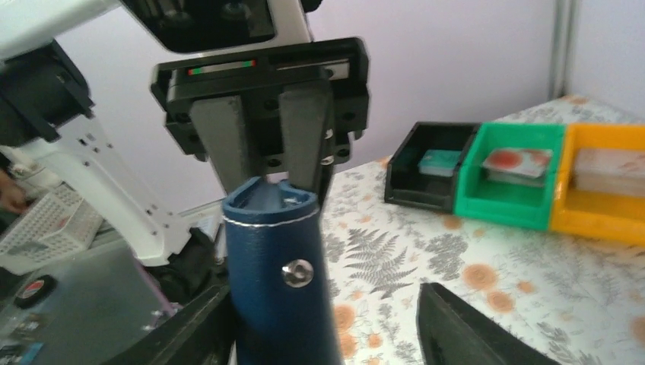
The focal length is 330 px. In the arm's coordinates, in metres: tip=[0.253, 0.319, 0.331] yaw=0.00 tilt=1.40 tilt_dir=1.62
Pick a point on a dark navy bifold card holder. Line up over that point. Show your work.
Dark navy bifold card holder: at (278, 281)
Going straight down, the gripper lands at: (330, 301)
Gap right in the picture ≈ -0.006 m
Gap up in the picture ≈ -0.008 m, ignoring height (the point only appears above the landing spot because of the viewpoint)
Picture right, in the arm's axes = (cos(yaw), sin(yaw)) = (cos(0.00), sin(0.00)) = (1.000, 0.000)
Picture up, in the arm's axes = (-sin(yaw), cos(yaw)) = (0.000, 1.000)
Move = gap right · picture right + gap up · picture up = -0.006 · (1.000, 0.000) + (-0.008) · (0.000, 1.000) = (-0.006, -0.008) m
New position = tip + move = (0.253, 0.319) + (-0.006, -0.008) = (0.247, 0.311) m
Distance to move = √((-0.006)² + (-0.008)²) = 0.010 m
Lined up before the move (within 0.02 m)? 0.010 < 0.02, so yes
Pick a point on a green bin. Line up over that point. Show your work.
Green bin: at (502, 205)
Going straight down, the gripper lands at: (330, 301)
Gap right in the picture ≈ 0.172 m
Gap up in the picture ≈ 0.305 m
Picture right, in the arm's axes = (cos(yaw), sin(yaw)) = (cos(0.00), sin(0.00)) = (1.000, 0.000)
Picture up, in the arm's axes = (-sin(yaw), cos(yaw)) = (0.000, 1.000)
Move = gap right · picture right + gap up · picture up = 0.172 · (1.000, 0.000) + 0.305 · (0.000, 1.000) = (0.172, 0.305) m
New position = tip + move = (0.253, 0.319) + (0.172, 0.305) = (0.425, 0.624) m
Distance to move = √(0.172² + 0.305²) = 0.350 m
Lined up before the move (within 0.02 m)? 0.350 ≥ 0.02, so no
